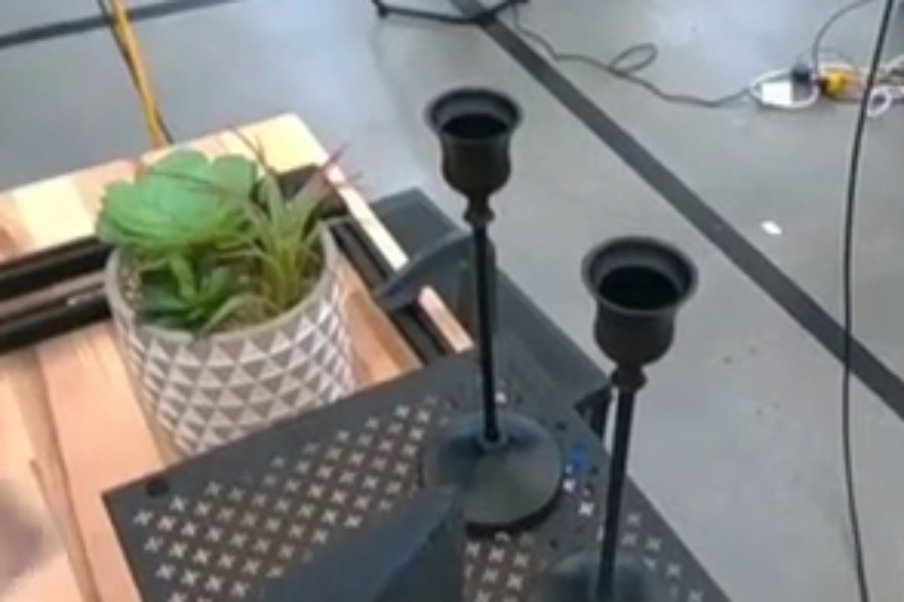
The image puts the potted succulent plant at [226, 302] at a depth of 56 cm.
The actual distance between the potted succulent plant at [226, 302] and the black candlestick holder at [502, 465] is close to 20 cm.
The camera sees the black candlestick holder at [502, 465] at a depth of 47 cm.
